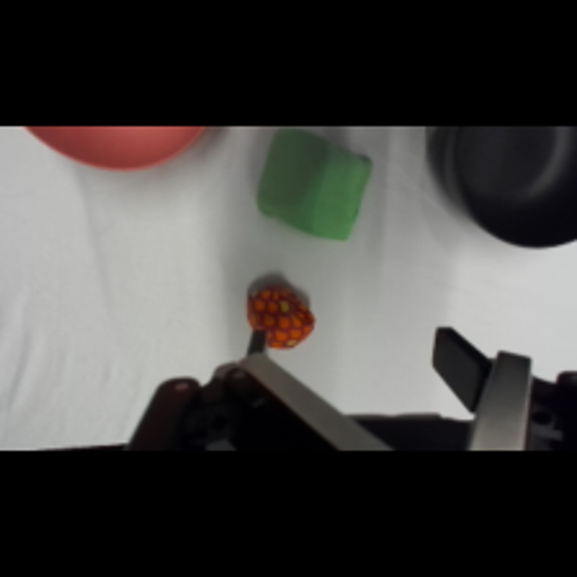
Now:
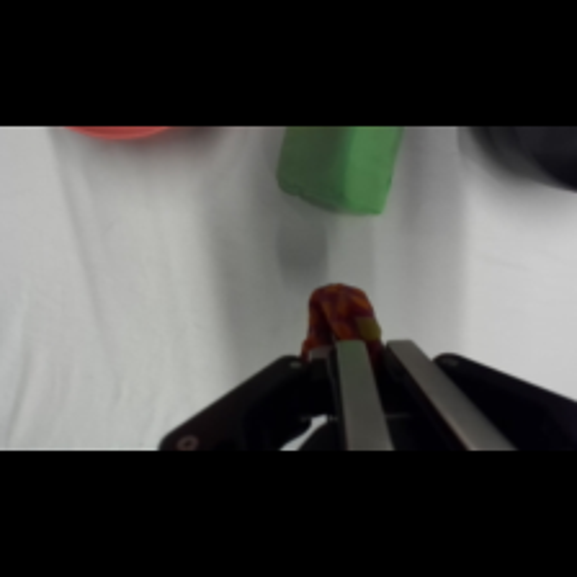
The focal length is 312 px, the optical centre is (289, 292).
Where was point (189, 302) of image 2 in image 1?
[174, 301]
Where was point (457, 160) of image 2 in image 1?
[418, 198]
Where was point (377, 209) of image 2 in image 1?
[343, 236]
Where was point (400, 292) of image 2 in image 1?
[359, 306]
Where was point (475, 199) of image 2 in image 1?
[430, 233]
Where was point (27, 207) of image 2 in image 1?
[30, 208]
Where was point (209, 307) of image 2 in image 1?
[192, 307]
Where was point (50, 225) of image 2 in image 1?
[51, 225]
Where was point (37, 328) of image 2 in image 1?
[37, 314]
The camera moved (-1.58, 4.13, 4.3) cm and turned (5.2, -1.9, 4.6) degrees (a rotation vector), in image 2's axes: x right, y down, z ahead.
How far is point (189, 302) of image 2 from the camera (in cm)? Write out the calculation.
Same point in image 1: (174, 301)
Lens distortion: small
Without the rotation = (174, 301) rotated by (-5.2, 1.9, -4.6) degrees = (187, 338)
Disparity in y = 338 - 302 = 36 px
Pixels from centre = 338 - 292 = 46 px
Depth = (focal length · move down - pixels from centre · move ahead) / disparity = (312 · 4.13 - 46 · 4.3) / 36 = (1288.56 - 197.8) / 36 = 1090.76 / 36 = 30.3 cm
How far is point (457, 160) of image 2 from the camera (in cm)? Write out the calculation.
Same point in image 1: (418, 198)
Lens distortion: small
Without the rotation = (418, 198) rotated by (-5.2, 1.9, -4.6) degrees = (420, 217)
Disparity in y = 217 - 160 = 57 px
Pixels from centre = 217 - 292 = -75 px
Depth = (focal length · move down - pixels from centre · move ahead) / disparity = (312 · 4.13 - (-75) · 4.3) / 57 = (1288.56 - (-322.5)) / 57 = 1611.06 / 57 = 28.3 cm
